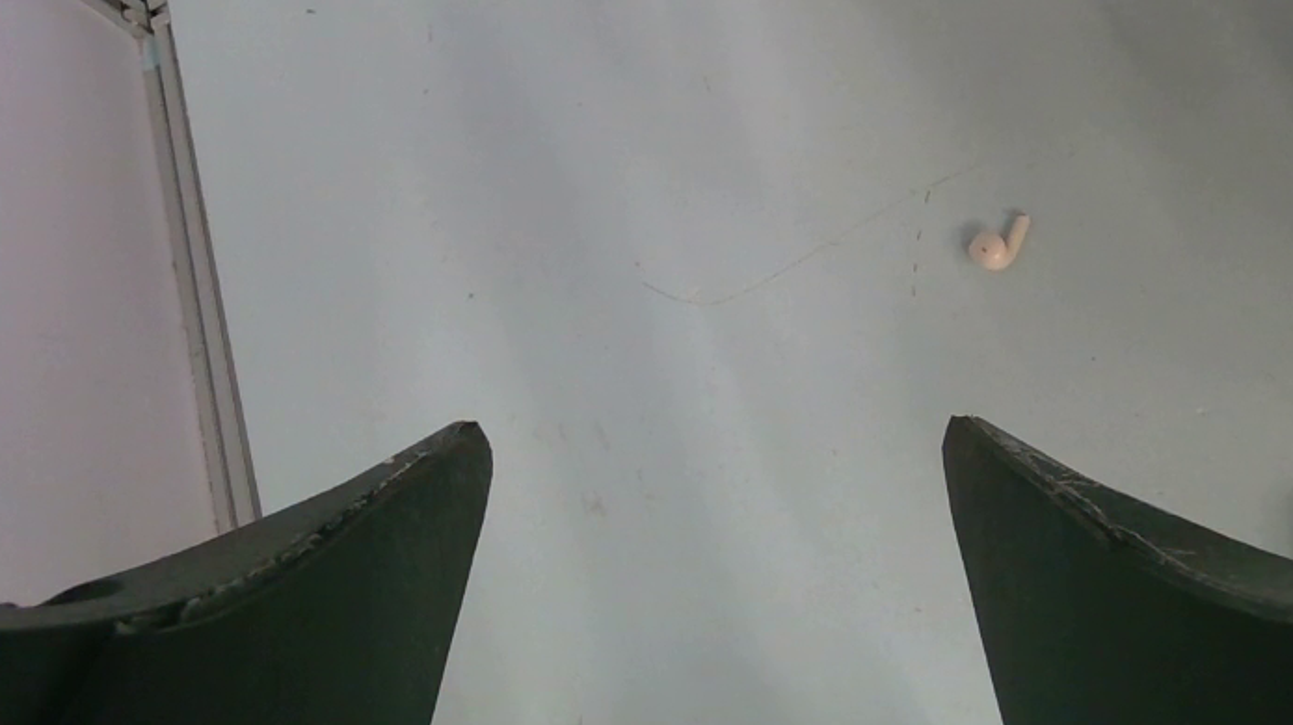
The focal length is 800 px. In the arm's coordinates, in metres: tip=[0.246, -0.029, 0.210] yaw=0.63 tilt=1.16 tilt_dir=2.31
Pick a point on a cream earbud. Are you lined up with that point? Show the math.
Cream earbud: at (992, 250)
Spot straight below the gripper: (839, 505)
Offset right in the picture: about 0.072 m
Offset up in the picture: about 0.106 m
Picture right, in the arm's axes = (cos(yaw), sin(yaw)) = (cos(0.63), sin(0.63)) = (0.808, 0.589)
Picture up, in the arm's axes = (-sin(yaw), cos(yaw)) = (-0.589, 0.808)
Move = offset right * picture right + offset up * picture up = 0.072 * (0.808, 0.589) + 0.106 * (-0.589, 0.808) = (-0.004, 0.128) m
Target = tip + move = (0.246, -0.029) + (-0.004, 0.128) = (0.242, 0.099) m
Length of the move = sqrt((-0.004)^2 + 0.128^2) = 0.128 m
Lined up (within 0.02 m)? 0.128 >= 0.02, so no
